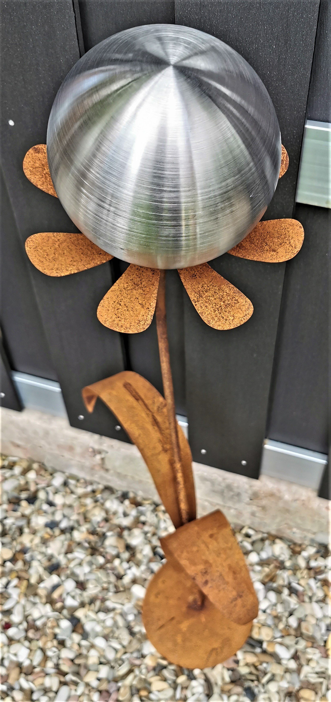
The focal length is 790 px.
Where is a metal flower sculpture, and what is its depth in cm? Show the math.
Location: (160, 211)
Edge pixels: (151, 29), (195, 663)
Size in pixels = √((195 - 151)² + (663 - 29)²) = 636 px
Real size ≈ 55.8 cm
Distance from the camera = focal length × real size / size in pixels = 790 × 55.8 / 636 = 69.3 cm
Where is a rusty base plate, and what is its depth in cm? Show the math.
Location: (187, 622)
Edge pixels: (151, 581), (225, 660)
Size in pixels = √((225 - 151)² + (660 - 581)²) = 108 px
Real size ≈ 15.2 cm
Distance from the camera = focal length × real size / size in pixels = 790 × 15.2 / 108 = 111.2 cm
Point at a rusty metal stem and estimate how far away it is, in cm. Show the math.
Location: (170, 399)
Edge pixels: (161, 270), (184, 523)
Size in pixels = √((184 - 161)² + (523 - 270)²) = 254 px
Real size ≈ 29.0 cm
Distance from the camera = focal length × real size / size in pixels = 790 × 29.0 / 254 = 90.2 cm
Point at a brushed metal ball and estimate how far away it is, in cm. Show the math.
Location: (162, 147)
Edge pixels: (133, 29), (194, 265)
Size in pixels = √((194 - 133)² + (265 - 29)²) = 244 px
Real size ≈ 20.8 cm
Distance from the camera = focal length × real size / size in pixels = 790 × 20.8 / 244 = 67.3 cm
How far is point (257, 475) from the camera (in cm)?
126.0
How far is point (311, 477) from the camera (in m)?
1.232
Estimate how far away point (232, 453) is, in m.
1.249
